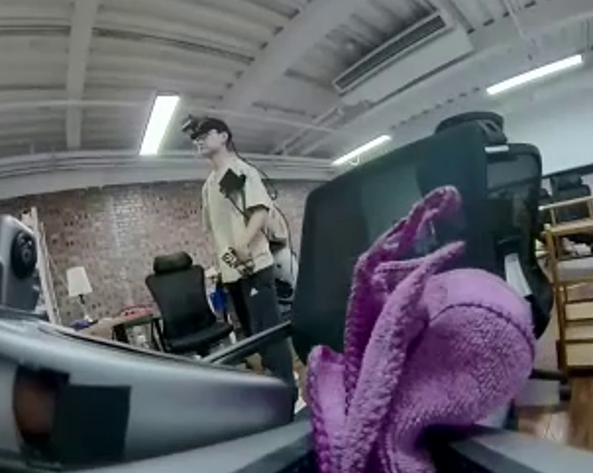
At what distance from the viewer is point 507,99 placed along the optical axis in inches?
136.97

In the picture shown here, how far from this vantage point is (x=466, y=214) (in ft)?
1.38

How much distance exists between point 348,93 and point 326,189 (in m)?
3.05

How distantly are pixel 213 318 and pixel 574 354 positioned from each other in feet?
8.83

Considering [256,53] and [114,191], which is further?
[114,191]

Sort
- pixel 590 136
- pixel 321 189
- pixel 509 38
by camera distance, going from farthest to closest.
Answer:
1. pixel 590 136
2. pixel 509 38
3. pixel 321 189

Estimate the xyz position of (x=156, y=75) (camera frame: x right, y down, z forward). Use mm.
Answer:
(-1484, -1623, 2922)

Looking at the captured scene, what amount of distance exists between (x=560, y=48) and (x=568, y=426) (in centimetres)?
463.0

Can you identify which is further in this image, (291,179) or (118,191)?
(291,179)

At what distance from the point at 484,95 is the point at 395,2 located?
2418mm

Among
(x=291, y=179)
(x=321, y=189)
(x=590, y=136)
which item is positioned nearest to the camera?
(x=321, y=189)

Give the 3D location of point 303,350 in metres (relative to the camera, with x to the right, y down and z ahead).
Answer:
(0.008, 0.259, 0.657)

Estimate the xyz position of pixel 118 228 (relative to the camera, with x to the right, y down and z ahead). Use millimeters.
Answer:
(-2296, -136, 3809)

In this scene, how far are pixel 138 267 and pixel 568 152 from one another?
626.3cm

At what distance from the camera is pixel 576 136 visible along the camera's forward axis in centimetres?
304.7

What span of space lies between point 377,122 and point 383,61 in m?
2.17

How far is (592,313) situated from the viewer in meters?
1.13

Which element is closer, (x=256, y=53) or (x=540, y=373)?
(x=540, y=373)

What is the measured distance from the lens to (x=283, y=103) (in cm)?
399.6

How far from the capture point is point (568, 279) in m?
0.86

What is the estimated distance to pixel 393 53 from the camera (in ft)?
8.77

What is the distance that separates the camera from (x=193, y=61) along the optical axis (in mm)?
2883

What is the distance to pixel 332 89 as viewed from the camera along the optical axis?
12.480 ft
